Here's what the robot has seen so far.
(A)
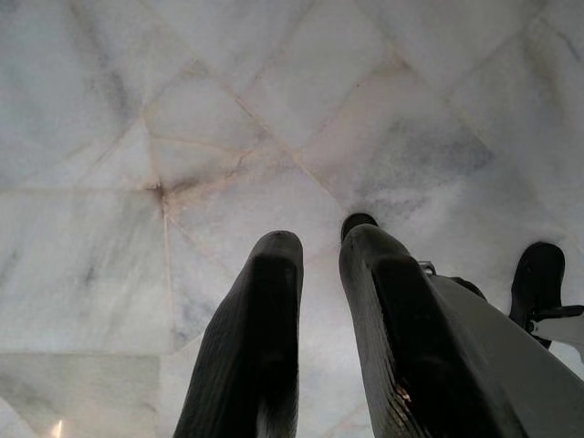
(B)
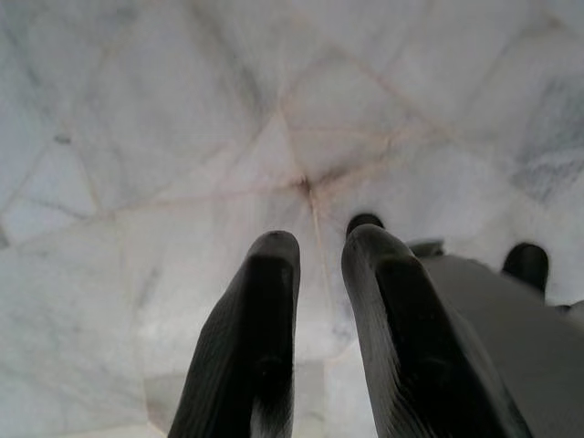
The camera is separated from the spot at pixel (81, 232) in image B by 69 cm.
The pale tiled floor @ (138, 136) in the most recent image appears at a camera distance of 67 cm.
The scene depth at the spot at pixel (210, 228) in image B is 67 cm.
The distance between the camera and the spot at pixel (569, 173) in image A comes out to 61 cm.
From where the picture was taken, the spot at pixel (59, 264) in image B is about 70 cm away.
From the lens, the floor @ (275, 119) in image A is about 65 cm away.
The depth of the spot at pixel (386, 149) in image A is 64 cm.
